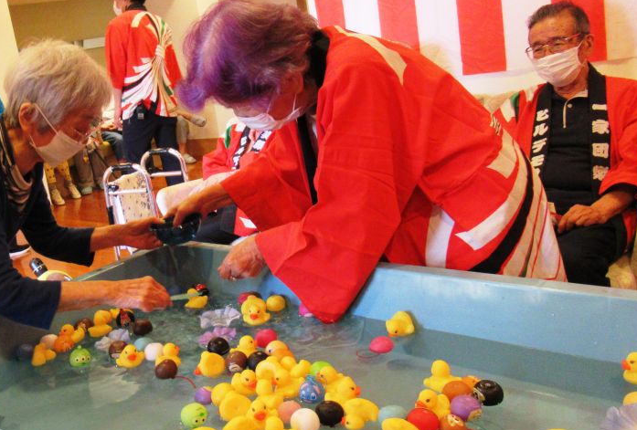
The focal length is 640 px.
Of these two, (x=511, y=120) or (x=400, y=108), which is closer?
(x=400, y=108)

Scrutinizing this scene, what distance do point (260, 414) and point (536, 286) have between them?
578 mm

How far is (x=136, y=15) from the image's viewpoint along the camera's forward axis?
4.04 metres

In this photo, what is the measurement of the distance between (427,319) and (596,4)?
1.98 metres

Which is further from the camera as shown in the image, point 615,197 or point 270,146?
point 615,197

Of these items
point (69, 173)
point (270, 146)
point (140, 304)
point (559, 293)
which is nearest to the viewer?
point (559, 293)

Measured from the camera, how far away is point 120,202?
318cm

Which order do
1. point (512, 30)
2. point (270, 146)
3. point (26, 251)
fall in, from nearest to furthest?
point (270, 146)
point (512, 30)
point (26, 251)

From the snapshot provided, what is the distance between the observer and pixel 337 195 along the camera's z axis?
1.40 metres

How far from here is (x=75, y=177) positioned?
7.45 m

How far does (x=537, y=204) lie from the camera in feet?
5.24

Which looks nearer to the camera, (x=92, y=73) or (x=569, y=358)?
(x=569, y=358)

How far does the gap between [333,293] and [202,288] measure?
51cm

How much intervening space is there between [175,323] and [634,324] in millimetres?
1076

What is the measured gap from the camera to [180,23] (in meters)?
7.57

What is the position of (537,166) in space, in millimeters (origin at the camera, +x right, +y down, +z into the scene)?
(867, -192, 2561)

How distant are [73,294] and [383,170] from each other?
0.76 meters

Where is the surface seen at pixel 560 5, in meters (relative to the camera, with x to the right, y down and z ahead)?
(0.96, -0.83, 2.56)

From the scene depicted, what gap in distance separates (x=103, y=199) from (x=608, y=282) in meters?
5.61

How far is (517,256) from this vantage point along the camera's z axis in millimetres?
1515

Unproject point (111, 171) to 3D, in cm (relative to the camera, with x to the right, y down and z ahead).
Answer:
(-103, -22, 318)

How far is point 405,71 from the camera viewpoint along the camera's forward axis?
142 cm

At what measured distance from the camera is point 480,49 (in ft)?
10.3
